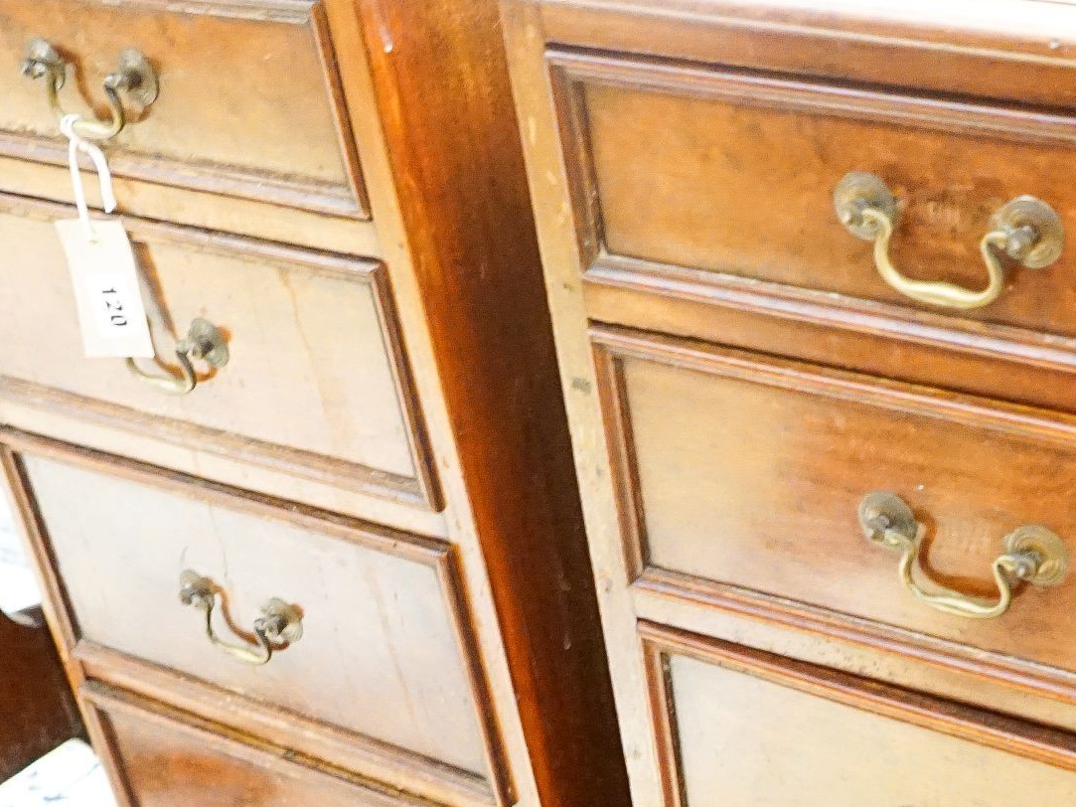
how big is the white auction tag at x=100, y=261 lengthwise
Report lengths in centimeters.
~12 centimetres.
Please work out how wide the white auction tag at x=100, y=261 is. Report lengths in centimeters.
~4 centimetres.
